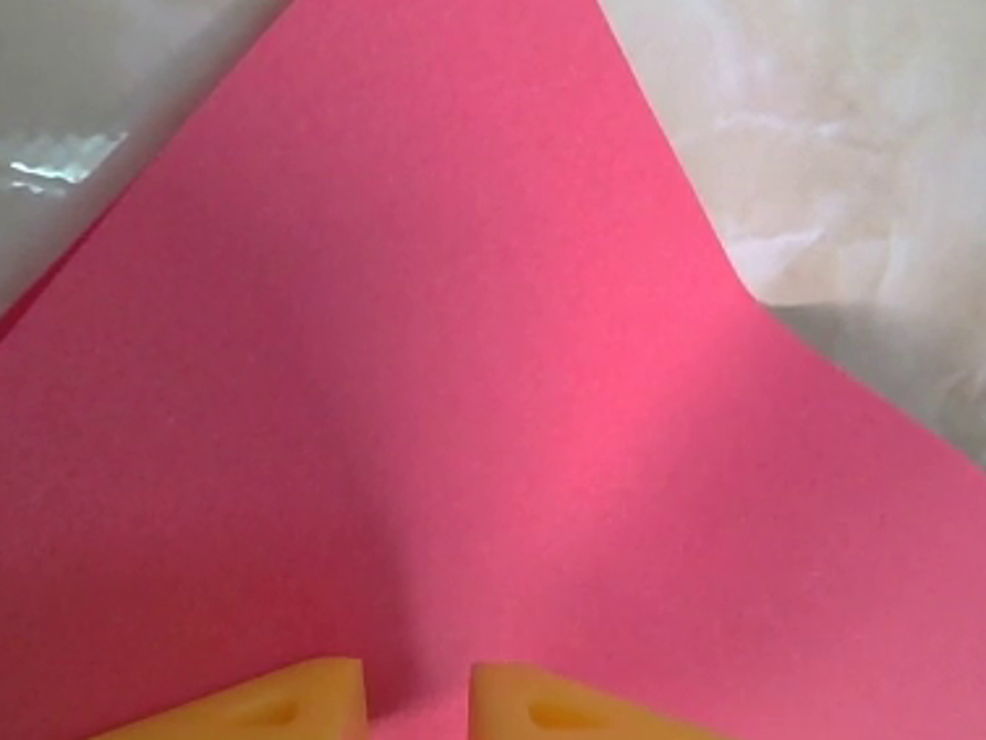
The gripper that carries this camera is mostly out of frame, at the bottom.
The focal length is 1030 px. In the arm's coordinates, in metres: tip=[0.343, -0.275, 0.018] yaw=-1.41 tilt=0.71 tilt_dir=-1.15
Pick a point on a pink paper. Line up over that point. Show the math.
Pink paper: pixel (409, 383)
Spot straight below the gripper: (383, 684)
Offset right in the picture ~ 0.003 m
Offset up in the picture ~ 0.029 m
Picture right, in the arm's axes = (cos(yaw), sin(yaw)) = (cos(-1.41), sin(-1.41)) = (0.160, -0.987)
Picture up, in the arm's axes = (-sin(yaw), cos(yaw)) = (0.987, 0.160)
Move = offset right * picture right + offset up * picture up = 0.003 * (0.160, -0.987) + 0.029 * (0.987, 0.160) = (0.029, 0.002) m
New position = tip + move = (0.343, -0.275) + (0.029, 0.002) = (0.372, -0.273) m
Length of the move = sqrt(0.029**2 + 0.002**2) = 0.029 m
Already lined up (within 0.02 m)? 0.029 >= 0.02, so no
